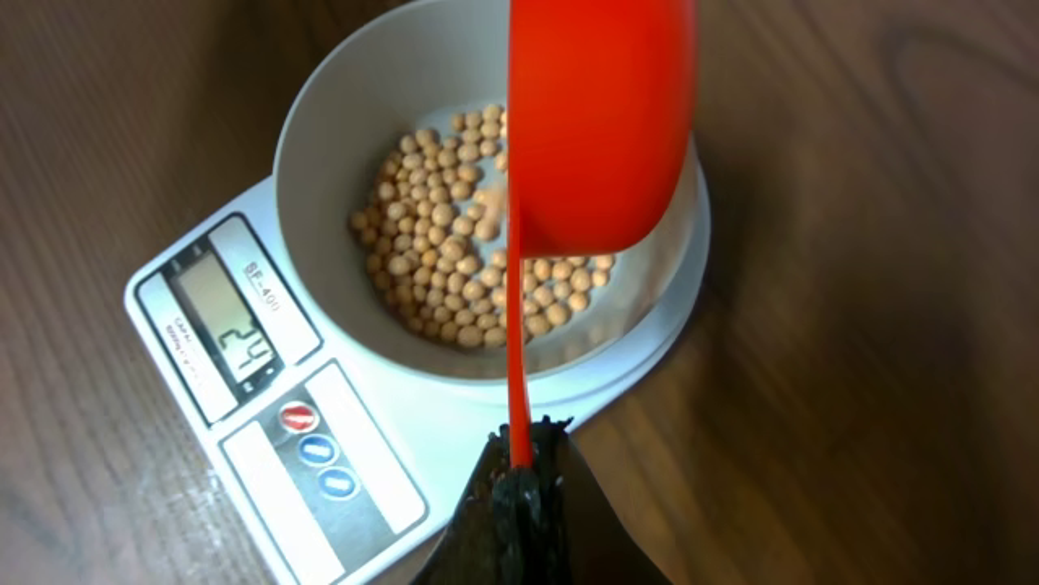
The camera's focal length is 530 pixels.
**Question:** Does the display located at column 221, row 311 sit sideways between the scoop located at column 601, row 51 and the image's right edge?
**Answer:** no

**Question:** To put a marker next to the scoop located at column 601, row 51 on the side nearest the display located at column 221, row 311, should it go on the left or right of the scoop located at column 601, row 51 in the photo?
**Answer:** left

